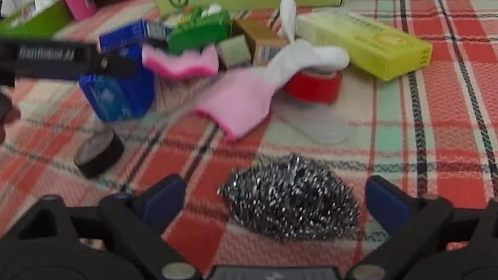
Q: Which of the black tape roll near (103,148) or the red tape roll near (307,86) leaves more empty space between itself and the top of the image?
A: The black tape roll.
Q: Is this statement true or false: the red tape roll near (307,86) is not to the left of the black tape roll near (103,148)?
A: True.
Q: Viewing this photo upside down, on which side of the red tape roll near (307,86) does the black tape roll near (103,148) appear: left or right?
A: Right.
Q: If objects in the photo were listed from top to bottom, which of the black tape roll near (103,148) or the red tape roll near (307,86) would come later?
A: The black tape roll.
